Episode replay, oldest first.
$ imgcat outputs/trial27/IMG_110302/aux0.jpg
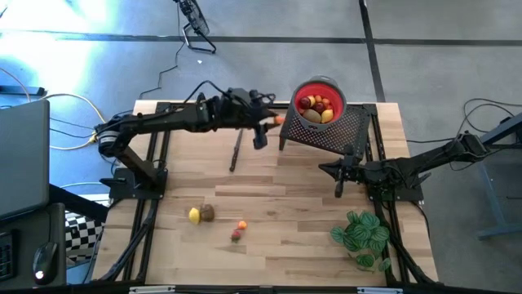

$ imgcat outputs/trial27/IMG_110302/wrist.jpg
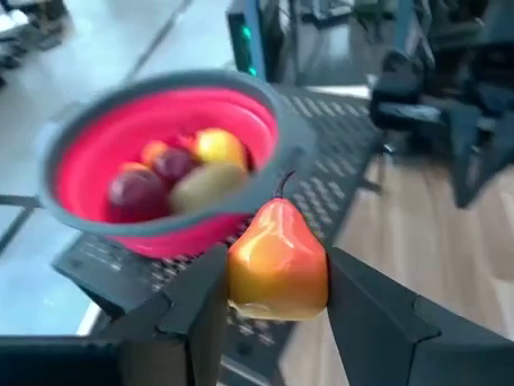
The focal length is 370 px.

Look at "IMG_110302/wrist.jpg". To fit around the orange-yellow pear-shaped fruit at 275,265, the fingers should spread 1.1 in.
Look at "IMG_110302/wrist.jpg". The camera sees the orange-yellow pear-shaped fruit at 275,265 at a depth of 3.7 in.
